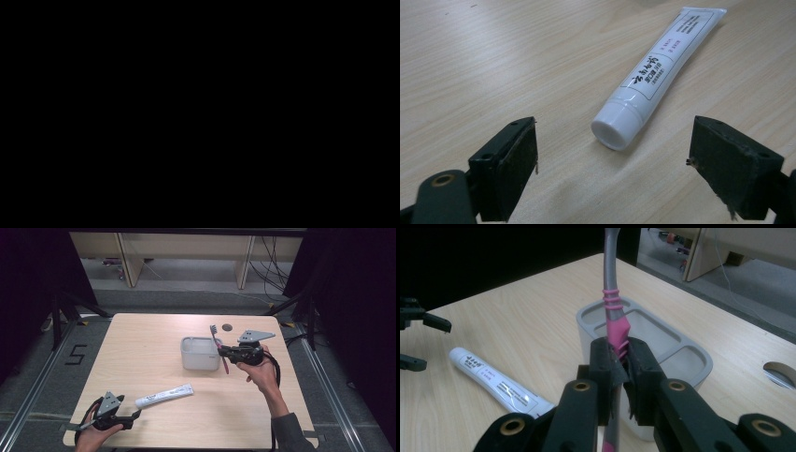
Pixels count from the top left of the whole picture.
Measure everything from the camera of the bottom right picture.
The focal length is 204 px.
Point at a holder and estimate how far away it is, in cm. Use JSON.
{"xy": [685, 356], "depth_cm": 21.1}
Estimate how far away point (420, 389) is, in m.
0.31
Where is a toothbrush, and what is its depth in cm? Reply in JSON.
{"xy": [613, 288], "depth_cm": 10.6}
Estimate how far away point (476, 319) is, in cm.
42.1
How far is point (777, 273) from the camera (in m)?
1.69
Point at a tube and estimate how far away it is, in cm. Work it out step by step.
Location: (493, 379)
Edge pixels: (492, 394), (504, 375)
Size in pixels = √((504 − 492)² + (394 − 375)²) = 22 px
True size ≈ 3.0 cm
Depth = focal length × true size ÷ size in pixels = 204 × 3.0 ÷ 22 = 27.8 cm
